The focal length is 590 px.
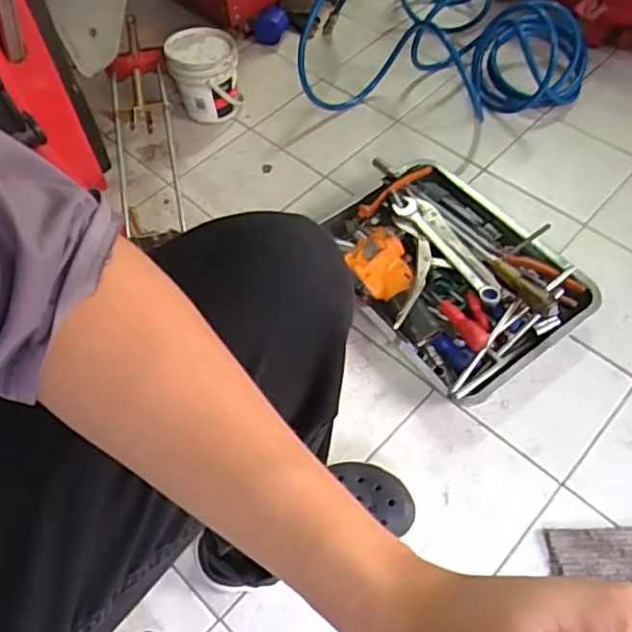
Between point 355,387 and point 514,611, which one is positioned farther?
point 355,387

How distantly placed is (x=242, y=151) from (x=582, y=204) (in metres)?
0.605

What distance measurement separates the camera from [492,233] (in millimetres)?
925

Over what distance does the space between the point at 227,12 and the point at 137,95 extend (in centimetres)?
29.1

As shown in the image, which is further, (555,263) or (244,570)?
(555,263)

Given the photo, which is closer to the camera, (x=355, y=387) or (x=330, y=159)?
(x=355, y=387)

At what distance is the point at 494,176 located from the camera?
105.0 centimetres

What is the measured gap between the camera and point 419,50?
119.7cm

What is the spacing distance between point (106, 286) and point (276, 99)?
1.010 meters

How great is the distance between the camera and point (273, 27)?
1243 millimetres

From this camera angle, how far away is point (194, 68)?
40.47 inches

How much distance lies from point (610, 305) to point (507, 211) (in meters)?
0.233

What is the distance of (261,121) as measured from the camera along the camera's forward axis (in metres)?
1.150

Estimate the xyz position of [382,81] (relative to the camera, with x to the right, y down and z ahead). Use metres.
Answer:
(0.133, -0.465, 1.176)

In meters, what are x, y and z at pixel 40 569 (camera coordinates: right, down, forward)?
(-0.148, 0.137, 0.319)

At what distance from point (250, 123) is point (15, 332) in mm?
983

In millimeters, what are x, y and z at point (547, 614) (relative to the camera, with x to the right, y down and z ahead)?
(67, 86, 171)

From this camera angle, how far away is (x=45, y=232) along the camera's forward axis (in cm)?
23.9

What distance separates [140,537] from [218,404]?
15.2cm

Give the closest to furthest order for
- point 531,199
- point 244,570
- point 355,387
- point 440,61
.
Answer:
point 244,570 → point 355,387 → point 531,199 → point 440,61

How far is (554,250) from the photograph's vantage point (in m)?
0.945

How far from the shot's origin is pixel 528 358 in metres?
0.797

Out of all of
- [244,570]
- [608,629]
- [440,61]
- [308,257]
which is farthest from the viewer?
[440,61]
